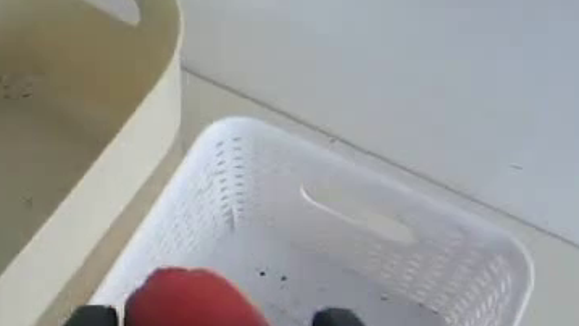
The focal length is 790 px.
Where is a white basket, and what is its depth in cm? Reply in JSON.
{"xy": [312, 231], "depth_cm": 38.7}
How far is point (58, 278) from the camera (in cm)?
30.1
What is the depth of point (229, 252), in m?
0.405
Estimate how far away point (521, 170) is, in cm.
37.7
